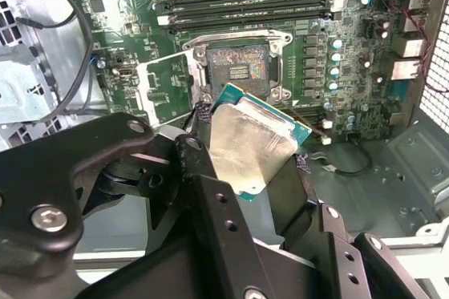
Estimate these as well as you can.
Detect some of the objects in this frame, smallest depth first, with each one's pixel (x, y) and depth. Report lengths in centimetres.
black cable: [37, 25], 29.5 cm
black cable: [329, 167], 32.8 cm

